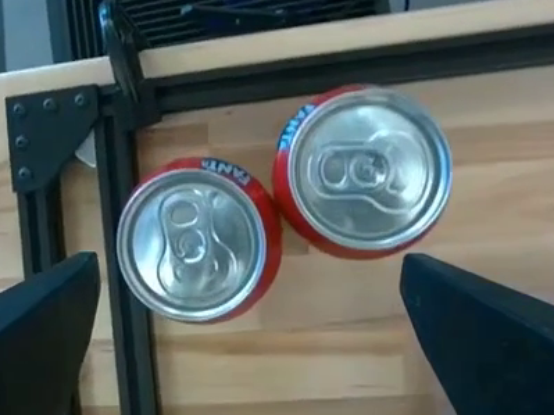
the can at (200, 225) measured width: 2.4 inches.
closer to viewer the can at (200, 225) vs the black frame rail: The can.
